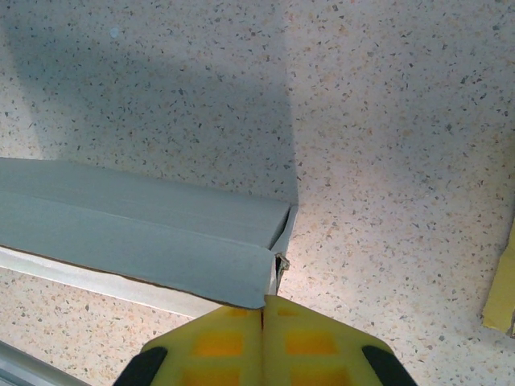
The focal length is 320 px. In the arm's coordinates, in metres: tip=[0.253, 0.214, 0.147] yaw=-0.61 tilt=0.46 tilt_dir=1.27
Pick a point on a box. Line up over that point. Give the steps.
Box: at (181, 248)
Going straight down, the gripper lands at: (291, 239)
Gap right in the picture ≈ -0.029 m
Gap up in the picture ≈ 0.017 m, after correcting for the viewing angle (in raw pixels, the point is below the landing spot)
Picture right, in the arm's axes = (cos(yaw), sin(yaw)) = (cos(-0.61), sin(-0.61)) = (0.820, -0.573)
Picture up, in the arm's axes = (-sin(yaw), cos(yaw)) = (0.573, 0.820)
Move = gap right × picture right + gap up × picture up = -0.029 × (0.820, -0.573) + 0.017 × (0.573, 0.820) = (-0.014, 0.031) m
Goal = tip + move = (0.253, 0.214) + (-0.014, 0.031) = (0.239, 0.245) m
Length of the move = √((-0.014)² + 0.031²) = 0.034 m
Lined up to begin with (within 0.02 m)? 0.034 ≥ 0.02, so no
